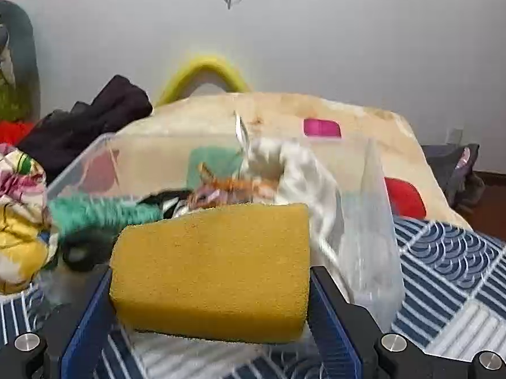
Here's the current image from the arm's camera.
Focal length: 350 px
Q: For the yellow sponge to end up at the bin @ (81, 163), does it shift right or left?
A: Left.
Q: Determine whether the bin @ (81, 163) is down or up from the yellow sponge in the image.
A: Up.
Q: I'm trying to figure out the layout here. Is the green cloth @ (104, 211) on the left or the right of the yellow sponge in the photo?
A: Left.
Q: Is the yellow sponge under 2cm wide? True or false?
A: False.
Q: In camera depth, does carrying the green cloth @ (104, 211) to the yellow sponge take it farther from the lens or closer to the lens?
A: Closer.
